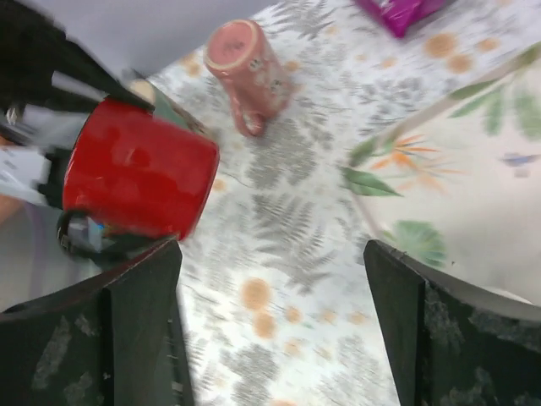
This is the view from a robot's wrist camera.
- Does the salmon-pink mug at (x=241, y=58) have a width above 3 cm?
A. Yes
B. No
- A
- So to get the red mug at (x=141, y=172) to the leaf-print tray at (x=444, y=185), are we moving it closer to the camera or farther from the camera?
A. closer
B. farther
- B
- Moving the salmon-pink mug at (x=241, y=58) toward the red mug at (x=141, y=172): up or down, as seen in the picture?
A. up
B. down
- B
- In the wrist camera image, does the salmon-pink mug at (x=241, y=58) need to be moved right or left to be at the red mug at (x=141, y=172)?
A. left
B. right
- A
- Judging by depth from the camera, is the red mug at (x=141, y=172) closer or farther than the salmon-pink mug at (x=241, y=58)?
A. closer
B. farther
- A
- Is the red mug at (x=141, y=172) narrow enough to fit in a gripper that opens to 10 cm?
A. No
B. Yes
- B
